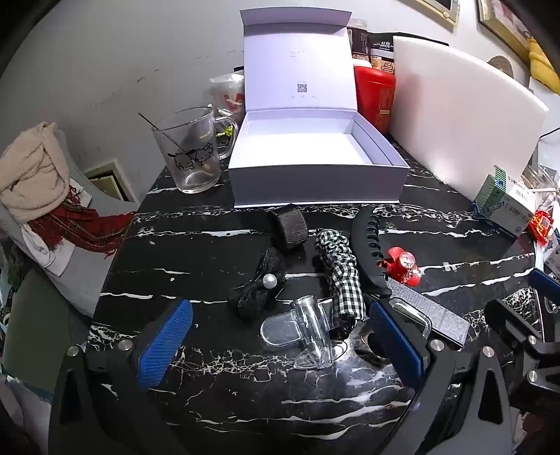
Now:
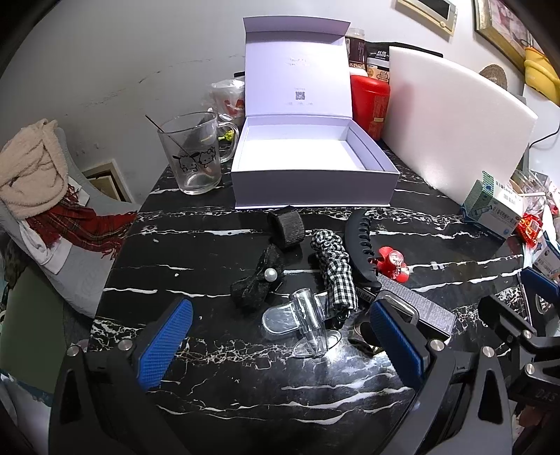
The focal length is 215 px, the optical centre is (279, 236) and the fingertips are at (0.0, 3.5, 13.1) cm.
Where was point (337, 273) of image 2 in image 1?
[342, 279]
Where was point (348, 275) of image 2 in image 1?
[355, 281]
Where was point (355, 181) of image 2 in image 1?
[361, 176]
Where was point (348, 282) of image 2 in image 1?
[355, 289]
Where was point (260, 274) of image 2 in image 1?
[258, 280]
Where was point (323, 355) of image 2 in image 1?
[327, 367]
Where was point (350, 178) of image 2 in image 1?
[356, 173]
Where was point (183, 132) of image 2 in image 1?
[178, 128]
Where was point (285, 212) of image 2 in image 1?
[286, 212]
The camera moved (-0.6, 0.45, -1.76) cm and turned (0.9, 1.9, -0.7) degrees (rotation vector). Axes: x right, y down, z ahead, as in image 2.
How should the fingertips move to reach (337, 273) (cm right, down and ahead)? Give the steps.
Match in image 1: (342, 279)
Lens distortion: small
Corrected for the turn = (342, 279) rotated by (-0.9, -1.9, 0.7) degrees = (334, 283)
Parallax in y = 283 - 273 = 10 px
Pixels from centre = 283 - 236 = 47 px
Depth = (focal length * move down - pixels from centre * move ahead) / parallax = (215 * 0.45 - 47 * (-1.76)) / 10 = (96.75 - (-82.72)) / 10 = 179.47 / 10 = 17.9 cm
Right of the camera ~ 5.0 cm
Down from the camera ~ 3.2 cm
From the fingertips = (right, down, depth) - fingertips = (5.0, 3.2, 17.9) - (0.0, 3.5, 13.1) = (5.0, -0.3, 4.8) cm
If I closed now, would that point be between the fingertips? no
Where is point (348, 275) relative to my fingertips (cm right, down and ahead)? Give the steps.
Match in image 1: (355, 281)
Lens distortion: small
Corrected for the turn = (355, 281) rotated by (-0.9, -1.9, 0.7) degrees = (347, 285)
Parallax in y = 285 - 275 = 10 px
Pixels from centre = 285 - 236 = 49 px
Depth = (focal length * move down - pixels from centre * move ahead) / parallax = (215 * 0.45 - 49 * (-1.76)) / 10 = (96.75 - (-86.24)) / 10 = 182.99 / 10 = 18.3 cm
Right of the camera ~ 6.2 cm
Down from the camera ~ 3.4 cm
From the fingertips = (right, down, depth) - fingertips = (6.2, 3.4, 18.3) - (0.0, 3.5, 13.1) = (6.2, -0.1, 5.2) cm
If I closed now, would that point be between the fingertips? no
